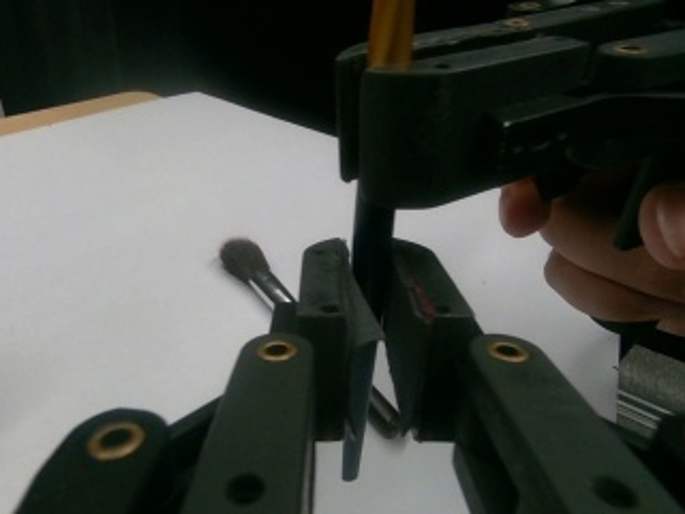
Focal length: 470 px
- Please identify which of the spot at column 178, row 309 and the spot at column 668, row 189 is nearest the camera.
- The spot at column 668, row 189.
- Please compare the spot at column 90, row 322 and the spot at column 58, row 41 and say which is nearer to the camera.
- The spot at column 90, row 322.
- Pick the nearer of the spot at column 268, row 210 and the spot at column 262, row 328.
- The spot at column 262, row 328.
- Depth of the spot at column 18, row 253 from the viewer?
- 26.6 centimeters.
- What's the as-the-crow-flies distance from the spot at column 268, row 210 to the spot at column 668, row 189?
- 28.1 centimeters.
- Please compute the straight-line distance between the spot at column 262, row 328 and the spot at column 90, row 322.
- 8.8 centimeters.
